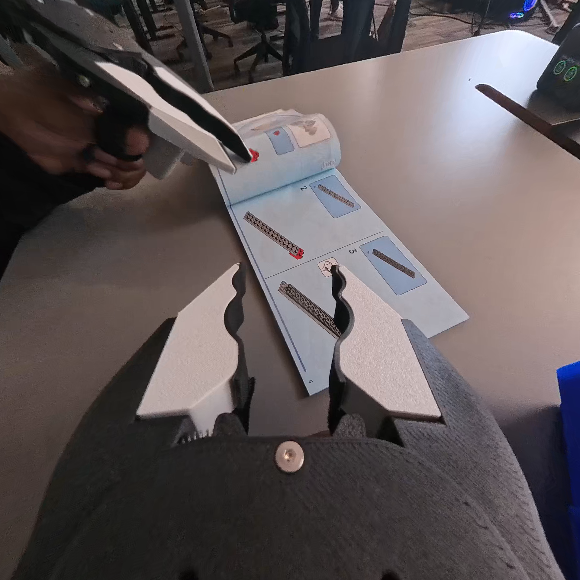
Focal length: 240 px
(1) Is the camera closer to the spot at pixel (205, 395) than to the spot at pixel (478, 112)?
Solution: yep
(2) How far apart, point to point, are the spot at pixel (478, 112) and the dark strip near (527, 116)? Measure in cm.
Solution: 5 centimeters
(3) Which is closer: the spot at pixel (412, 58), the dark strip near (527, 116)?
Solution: the dark strip near (527, 116)
